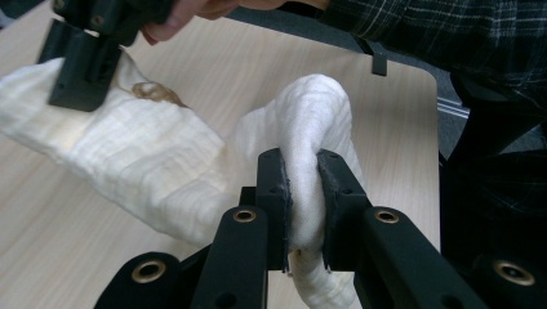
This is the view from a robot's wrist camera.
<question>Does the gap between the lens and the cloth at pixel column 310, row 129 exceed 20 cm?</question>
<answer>no</answer>
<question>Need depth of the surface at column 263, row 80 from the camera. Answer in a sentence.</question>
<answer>By my estimate, the surface at column 263, row 80 is 37.5 cm from the camera.</answer>
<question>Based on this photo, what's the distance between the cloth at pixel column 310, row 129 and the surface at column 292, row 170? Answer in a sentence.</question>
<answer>The cloth at pixel column 310, row 129 and the surface at column 292, row 170 are 1.9 cm apart.</answer>
